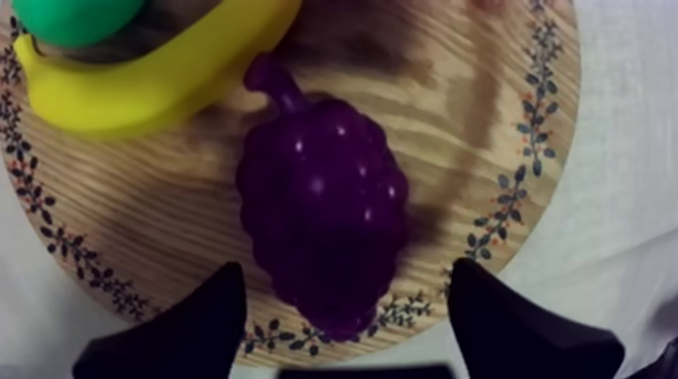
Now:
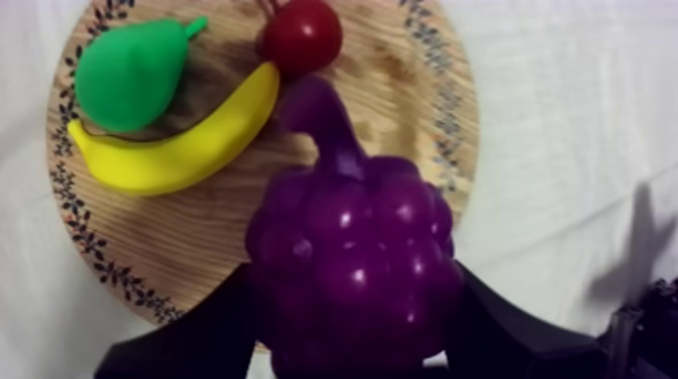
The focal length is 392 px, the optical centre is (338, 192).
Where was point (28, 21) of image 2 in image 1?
out of view
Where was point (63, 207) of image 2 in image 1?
[6, 150]
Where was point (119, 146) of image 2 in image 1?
[67, 68]
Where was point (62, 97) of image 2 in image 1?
[15, 6]
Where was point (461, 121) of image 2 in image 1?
[558, 79]
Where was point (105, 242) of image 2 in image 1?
[54, 200]
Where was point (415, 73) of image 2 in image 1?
[504, 2]
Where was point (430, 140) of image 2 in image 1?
[516, 99]
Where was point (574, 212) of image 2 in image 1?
[660, 221]
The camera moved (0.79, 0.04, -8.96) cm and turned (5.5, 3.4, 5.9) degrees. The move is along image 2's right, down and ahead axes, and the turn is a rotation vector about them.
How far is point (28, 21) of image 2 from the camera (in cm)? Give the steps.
Same point in image 1: out of view, so can't triangulate
Depth: about 21.6 cm
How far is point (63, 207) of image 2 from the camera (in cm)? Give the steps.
Same point in image 1: (6, 150)
Lens distortion: too large to triangulate
Depth: about 24.2 cm
